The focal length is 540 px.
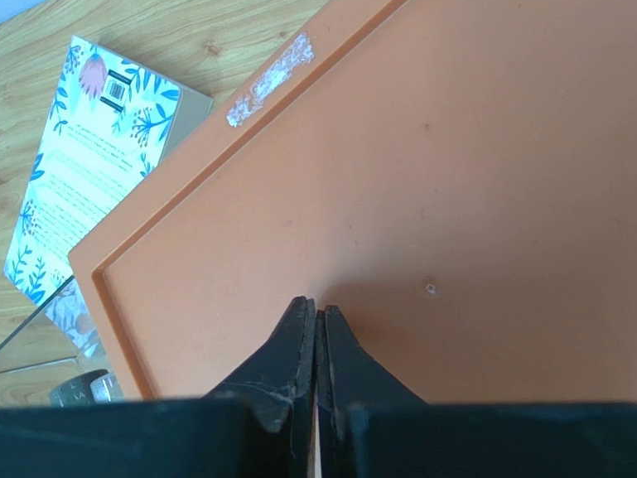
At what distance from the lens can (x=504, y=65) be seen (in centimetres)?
12.9

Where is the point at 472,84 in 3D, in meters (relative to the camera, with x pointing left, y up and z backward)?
(-0.039, 0.039, -0.133)

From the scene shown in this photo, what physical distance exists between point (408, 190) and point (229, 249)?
0.061 m

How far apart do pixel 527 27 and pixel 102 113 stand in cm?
32.5

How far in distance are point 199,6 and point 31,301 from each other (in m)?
0.282

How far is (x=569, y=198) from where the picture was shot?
123 mm

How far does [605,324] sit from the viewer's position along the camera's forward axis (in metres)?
0.119

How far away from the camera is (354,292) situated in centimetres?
14.9

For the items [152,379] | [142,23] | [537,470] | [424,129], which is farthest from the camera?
[142,23]

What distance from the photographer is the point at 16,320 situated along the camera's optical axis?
0.466 metres

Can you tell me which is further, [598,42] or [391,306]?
[391,306]

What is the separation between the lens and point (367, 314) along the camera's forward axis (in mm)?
147

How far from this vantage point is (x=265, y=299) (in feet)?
0.536

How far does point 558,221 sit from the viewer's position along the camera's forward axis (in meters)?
0.124

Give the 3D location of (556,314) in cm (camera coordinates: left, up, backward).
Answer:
(-5.6, -1.8, -12.4)

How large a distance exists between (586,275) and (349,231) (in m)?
0.061

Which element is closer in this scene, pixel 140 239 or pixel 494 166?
pixel 494 166
